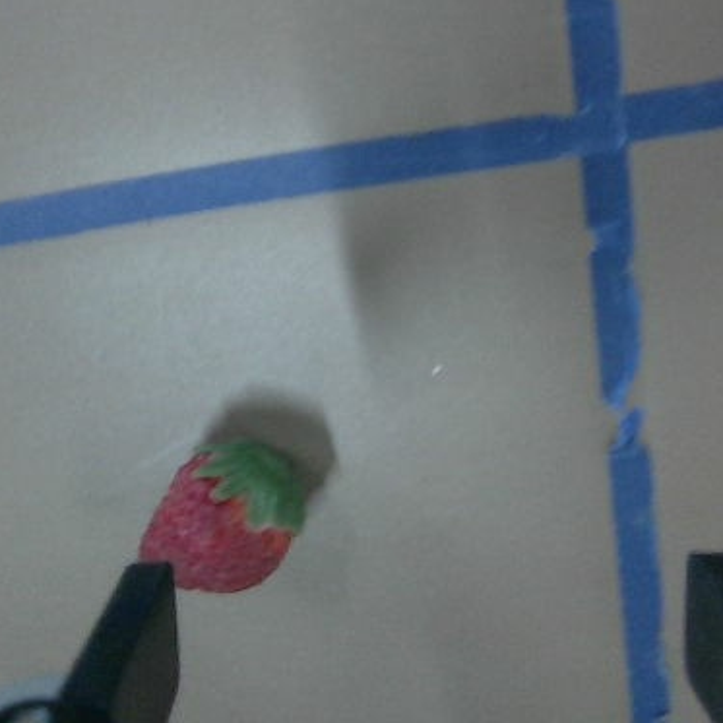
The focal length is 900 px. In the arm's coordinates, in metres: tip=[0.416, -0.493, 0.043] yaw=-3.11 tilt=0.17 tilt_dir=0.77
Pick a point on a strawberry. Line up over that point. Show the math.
Strawberry: at (227, 520)
Where the gripper would land: (439, 462)
Error right in the picture ~ -0.047 m
Error up in the picture ~ -0.009 m
Picture right, in the arm's axes = (cos(yaw), sin(yaw)) = (cos(-3.11), sin(-3.11)) = (-1.000, -0.032)
Picture up, in the arm's axes = (-sin(yaw), cos(yaw)) = (0.032, -1.000)
Move = error right * picture right + error up * picture up = -0.047 * (-1.000, -0.032) + (-0.009) * (0.032, -1.000) = (0.047, 0.011) m
New position = tip + move = (0.416, -0.493) + (0.047, 0.011) = (0.463, -0.482) m
Distance to move = sqrt(0.047**2 + 0.011**2) = 0.048 m
Lined up before the move (within 0.02 m)? 0.048 >= 0.02, so no
